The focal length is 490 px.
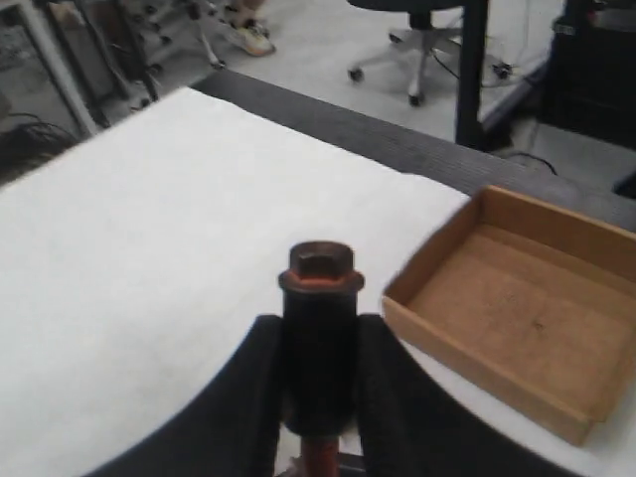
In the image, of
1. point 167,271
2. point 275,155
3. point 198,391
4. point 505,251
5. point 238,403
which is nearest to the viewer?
point 238,403

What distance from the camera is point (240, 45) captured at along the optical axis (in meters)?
2.520

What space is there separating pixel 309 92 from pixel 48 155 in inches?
40.94

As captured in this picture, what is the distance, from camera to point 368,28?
2.485 m

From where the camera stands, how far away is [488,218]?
1.458 feet

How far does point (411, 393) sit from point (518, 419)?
0.286m

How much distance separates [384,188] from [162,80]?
2223mm

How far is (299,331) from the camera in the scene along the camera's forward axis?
10.8 cm

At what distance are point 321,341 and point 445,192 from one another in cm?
40.0

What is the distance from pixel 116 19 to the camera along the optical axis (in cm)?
225.3

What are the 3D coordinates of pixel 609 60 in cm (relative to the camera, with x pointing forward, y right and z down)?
(140.0, 82.8, -44.6)

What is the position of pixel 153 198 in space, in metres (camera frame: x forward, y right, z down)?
(0.560, -0.188, -0.022)

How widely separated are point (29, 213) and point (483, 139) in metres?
1.386

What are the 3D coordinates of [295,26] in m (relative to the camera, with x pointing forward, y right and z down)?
(2.660, -0.122, -1.034)

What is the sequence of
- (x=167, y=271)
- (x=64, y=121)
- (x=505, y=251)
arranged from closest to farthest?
(x=505, y=251), (x=167, y=271), (x=64, y=121)

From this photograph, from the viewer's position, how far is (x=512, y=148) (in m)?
1.594

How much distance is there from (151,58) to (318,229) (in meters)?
2.406

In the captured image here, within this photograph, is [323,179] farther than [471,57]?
No

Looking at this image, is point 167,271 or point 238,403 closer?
point 238,403

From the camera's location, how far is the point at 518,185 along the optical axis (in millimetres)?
478

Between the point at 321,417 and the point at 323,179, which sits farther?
the point at 323,179

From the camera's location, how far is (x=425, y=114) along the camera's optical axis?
6.030 ft

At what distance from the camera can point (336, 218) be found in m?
0.485
